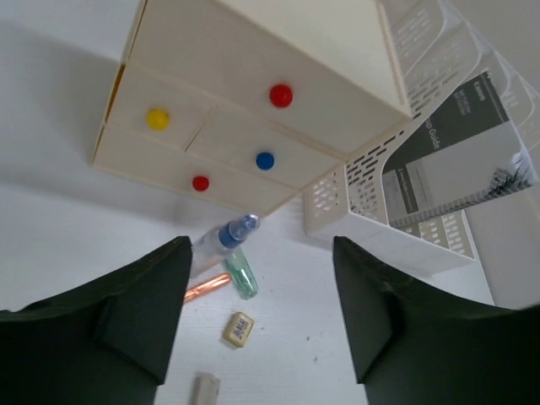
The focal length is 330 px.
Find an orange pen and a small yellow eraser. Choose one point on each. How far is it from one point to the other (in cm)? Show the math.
Orange pen: at (220, 280), depth ≈ 36.9 cm
Small yellow eraser: at (239, 328), depth ≈ 36.8 cm
Difference in the image plane ≈ 5.8 cm
Depth difference = 36.9 - 36.8 = 0.1 cm
Distance = √(difference in the image plane² + depth difference²) = √(5.8² + 0.1²) = 5.8 cm
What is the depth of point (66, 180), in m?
0.34
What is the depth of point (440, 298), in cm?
7.8
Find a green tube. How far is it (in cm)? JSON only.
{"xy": [234, 263], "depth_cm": 39.9}
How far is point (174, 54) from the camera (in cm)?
23.3
